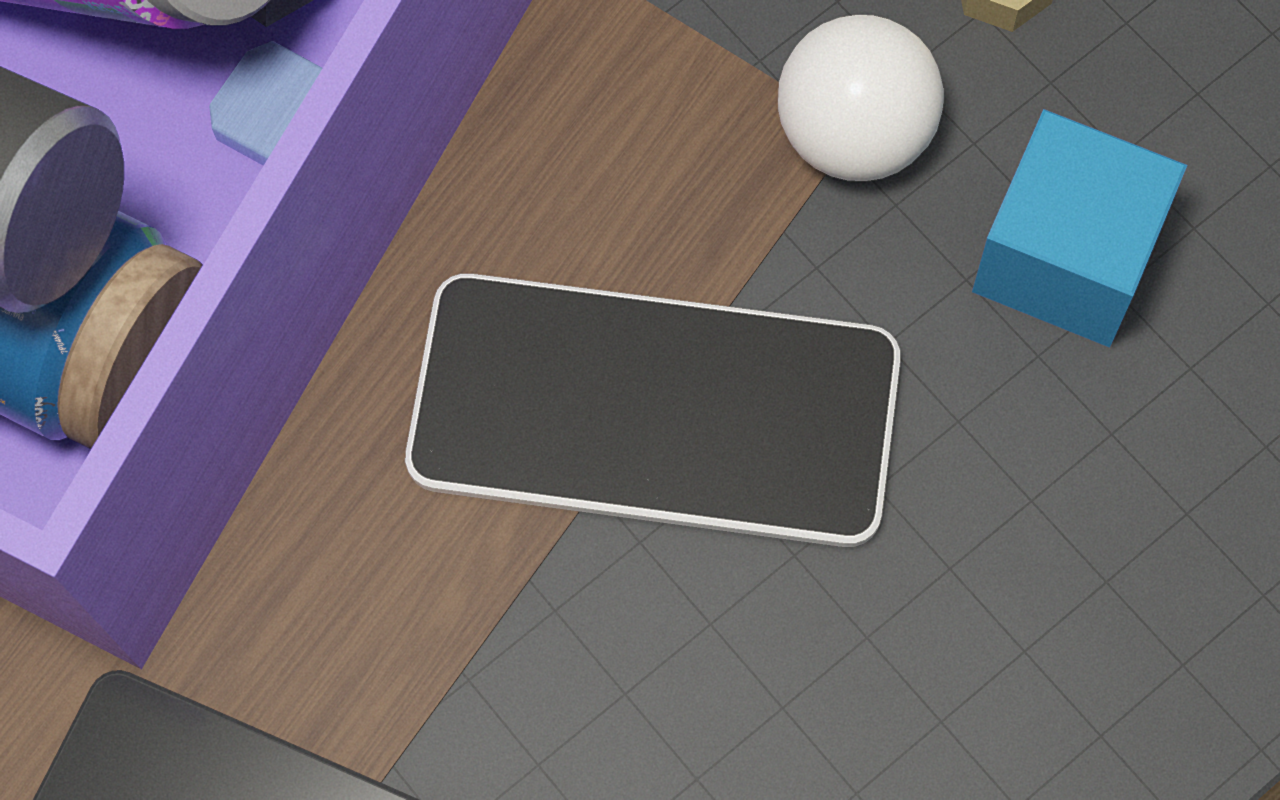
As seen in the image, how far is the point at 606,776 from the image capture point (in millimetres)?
823

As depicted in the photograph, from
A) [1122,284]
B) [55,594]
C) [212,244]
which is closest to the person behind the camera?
[55,594]

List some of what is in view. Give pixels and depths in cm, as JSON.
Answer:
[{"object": "block", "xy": [1077, 227], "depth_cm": 82.7}]

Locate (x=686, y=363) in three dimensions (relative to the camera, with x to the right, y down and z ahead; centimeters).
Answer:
(1.6, -1.2, 85.8)

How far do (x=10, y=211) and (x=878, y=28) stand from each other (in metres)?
0.297

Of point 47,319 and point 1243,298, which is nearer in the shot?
point 47,319

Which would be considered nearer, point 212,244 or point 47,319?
point 47,319

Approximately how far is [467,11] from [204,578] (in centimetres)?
21.0

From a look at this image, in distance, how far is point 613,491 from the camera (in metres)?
0.844

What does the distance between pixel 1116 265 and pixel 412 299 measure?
241mm

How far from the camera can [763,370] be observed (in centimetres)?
85.7

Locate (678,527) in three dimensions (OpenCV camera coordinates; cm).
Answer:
(1.3, 4.3, 85.0)

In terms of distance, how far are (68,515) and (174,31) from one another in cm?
24.5

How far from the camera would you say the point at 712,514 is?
0.841 meters

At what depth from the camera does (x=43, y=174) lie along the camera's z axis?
0.732 meters

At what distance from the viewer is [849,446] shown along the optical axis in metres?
0.847

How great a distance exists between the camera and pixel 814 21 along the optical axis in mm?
910

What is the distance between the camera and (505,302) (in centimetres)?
86.7
